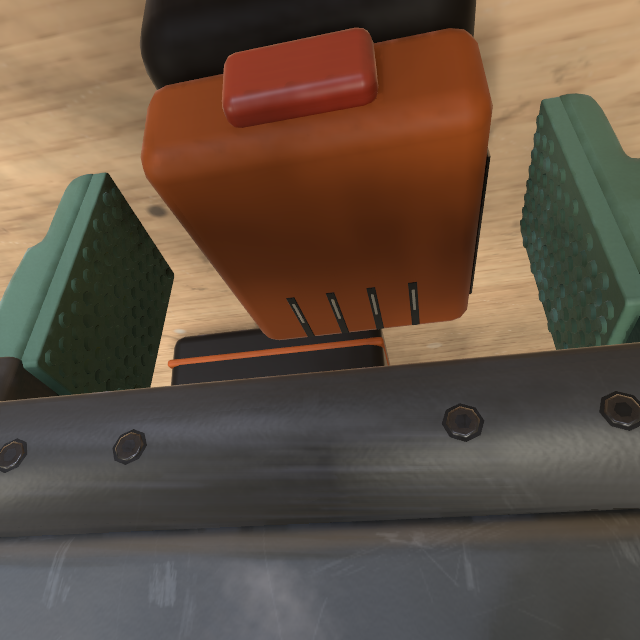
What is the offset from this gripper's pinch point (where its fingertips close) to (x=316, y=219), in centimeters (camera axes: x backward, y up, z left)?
(0.8, -0.6, 0.2)

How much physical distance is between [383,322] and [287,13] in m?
0.097

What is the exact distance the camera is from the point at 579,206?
90mm

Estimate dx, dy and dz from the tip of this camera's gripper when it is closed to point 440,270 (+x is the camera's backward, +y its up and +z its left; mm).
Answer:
(-15, -15, -32)

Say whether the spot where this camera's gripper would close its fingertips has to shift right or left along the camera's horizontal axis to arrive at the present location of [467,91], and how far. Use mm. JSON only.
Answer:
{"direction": "right", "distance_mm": 26}

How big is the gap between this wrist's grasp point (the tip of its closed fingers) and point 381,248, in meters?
0.018

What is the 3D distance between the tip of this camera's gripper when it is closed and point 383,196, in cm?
1.9

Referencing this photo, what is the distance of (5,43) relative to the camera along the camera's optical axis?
15.0cm

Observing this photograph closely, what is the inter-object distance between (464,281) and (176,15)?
98 mm

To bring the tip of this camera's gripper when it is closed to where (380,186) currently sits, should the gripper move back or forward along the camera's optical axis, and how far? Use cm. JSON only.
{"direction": "back", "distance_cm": 1.7}

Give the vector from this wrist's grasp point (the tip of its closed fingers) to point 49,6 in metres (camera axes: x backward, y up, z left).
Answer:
(-0.012, 0.055, 0.074)

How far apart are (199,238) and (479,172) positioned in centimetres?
6.6

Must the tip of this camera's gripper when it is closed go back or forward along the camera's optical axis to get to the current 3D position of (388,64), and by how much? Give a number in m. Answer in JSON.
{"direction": "back", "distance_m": 0.027}

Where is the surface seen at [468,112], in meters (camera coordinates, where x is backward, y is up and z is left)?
(-0.095, 0.038, -0.027)

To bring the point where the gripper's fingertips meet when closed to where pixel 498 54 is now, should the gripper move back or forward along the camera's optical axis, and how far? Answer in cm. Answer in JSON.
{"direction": "forward", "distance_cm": 3.1}

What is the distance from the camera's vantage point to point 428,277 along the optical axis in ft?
0.482

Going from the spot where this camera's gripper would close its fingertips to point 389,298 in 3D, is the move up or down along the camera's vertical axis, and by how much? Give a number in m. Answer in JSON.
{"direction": "down", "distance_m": 0.023}

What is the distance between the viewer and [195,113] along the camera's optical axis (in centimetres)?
10.6

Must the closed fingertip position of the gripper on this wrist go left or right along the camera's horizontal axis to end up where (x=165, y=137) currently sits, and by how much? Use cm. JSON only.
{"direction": "left", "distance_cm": 3.3}

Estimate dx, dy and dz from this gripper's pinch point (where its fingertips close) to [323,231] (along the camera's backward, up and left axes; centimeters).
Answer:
(0.3, -0.8, 0.1)
